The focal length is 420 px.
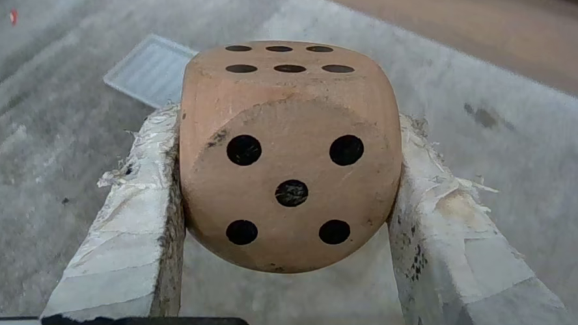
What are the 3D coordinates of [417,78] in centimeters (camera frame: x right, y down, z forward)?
(28.8, -19.1, 97.5)

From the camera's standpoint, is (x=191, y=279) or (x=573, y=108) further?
(x=573, y=108)

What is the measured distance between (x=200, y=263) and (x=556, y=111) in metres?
0.797

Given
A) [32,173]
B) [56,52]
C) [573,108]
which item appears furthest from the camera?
[56,52]

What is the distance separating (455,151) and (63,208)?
2.606ft

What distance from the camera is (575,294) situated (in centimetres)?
73.8

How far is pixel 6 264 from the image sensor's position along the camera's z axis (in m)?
0.741

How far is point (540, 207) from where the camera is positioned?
32.09 inches

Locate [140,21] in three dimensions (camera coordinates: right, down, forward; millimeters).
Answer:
(-407, -386, 1094)

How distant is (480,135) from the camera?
35.26 inches

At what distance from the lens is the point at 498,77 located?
3.202 ft

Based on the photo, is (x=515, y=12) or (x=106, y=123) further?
(x=515, y=12)

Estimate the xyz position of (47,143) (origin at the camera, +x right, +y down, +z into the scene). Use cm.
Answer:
(-54.1, -4.2, 88.2)

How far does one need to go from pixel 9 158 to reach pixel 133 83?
12.68 inches

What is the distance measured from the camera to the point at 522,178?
2.772 ft

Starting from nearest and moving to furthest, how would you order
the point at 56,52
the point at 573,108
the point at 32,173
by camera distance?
the point at 32,173
the point at 573,108
the point at 56,52

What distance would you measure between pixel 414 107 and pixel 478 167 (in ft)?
0.587

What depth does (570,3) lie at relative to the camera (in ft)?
3.637

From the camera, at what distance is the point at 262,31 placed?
106.7cm

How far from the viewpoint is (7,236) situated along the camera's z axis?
0.768m

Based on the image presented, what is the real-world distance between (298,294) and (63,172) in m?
0.545

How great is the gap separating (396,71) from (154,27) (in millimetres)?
634

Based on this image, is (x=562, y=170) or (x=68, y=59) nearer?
(x=562, y=170)
